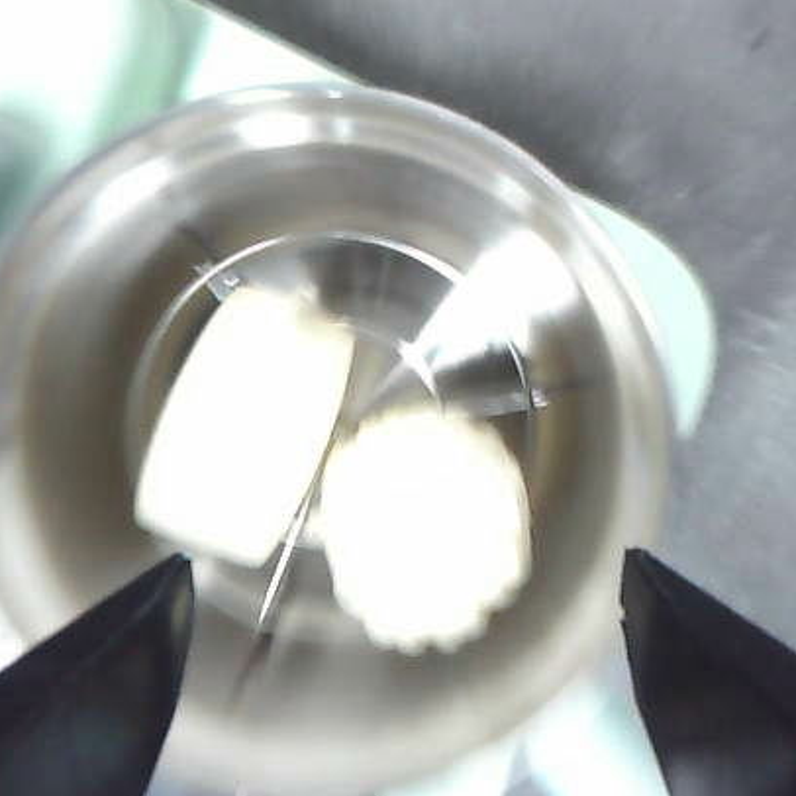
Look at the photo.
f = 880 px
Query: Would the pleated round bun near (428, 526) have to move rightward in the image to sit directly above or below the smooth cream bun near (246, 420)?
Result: No.
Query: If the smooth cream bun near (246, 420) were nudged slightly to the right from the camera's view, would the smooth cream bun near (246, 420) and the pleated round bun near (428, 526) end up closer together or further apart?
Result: Closer together.
